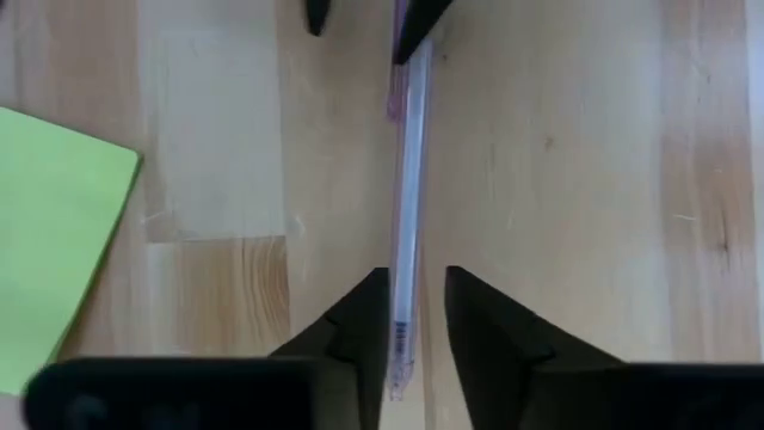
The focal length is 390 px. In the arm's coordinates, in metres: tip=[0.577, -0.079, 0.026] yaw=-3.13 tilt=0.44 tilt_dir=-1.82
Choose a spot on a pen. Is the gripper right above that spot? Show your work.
Pen: pixel (406, 203)
Spot straight below the gripper: (414, 283)
Offset right in the image ≈ -0.003 m
Offset up in the image ≈ 0.024 m
Image right, in the arm's axes = (cos(yaw), sin(yaw)) = (cos(-3.13), sin(-3.13)) = (-1.000, -0.012)
Image up, in the arm's axes = (-sin(yaw), cos(yaw)) = (0.012, -1.000)
Move = offset right × image right + offset up × image up = -0.003 × (-1.000, -0.012) + 0.024 × (0.012, -1.000) = (0.003, -0.024) m
Target = tip + move = (0.577, -0.079) + (0.003, -0.024) = (0.580, -0.103) m
Length of the move = √(0.003² + (-0.024)²) = 0.024 m
Lined up (within 0.02 m)? 0.024 ≥ 0.02, so no
